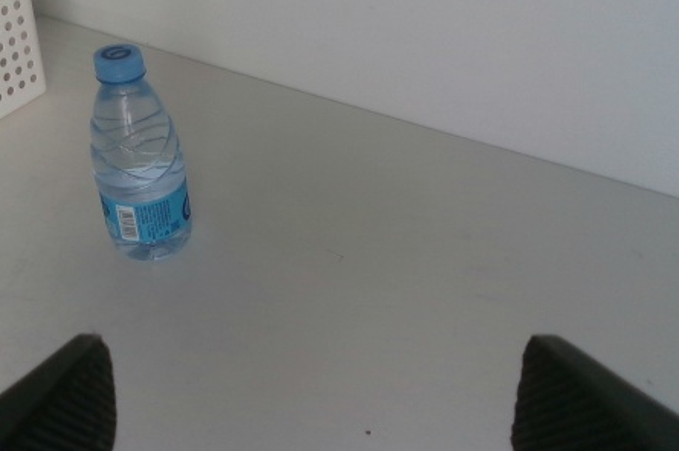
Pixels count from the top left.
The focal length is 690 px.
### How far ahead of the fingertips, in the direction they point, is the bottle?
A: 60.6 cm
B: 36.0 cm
B: 36.0 cm

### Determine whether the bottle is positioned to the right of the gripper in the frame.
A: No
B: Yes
A: No

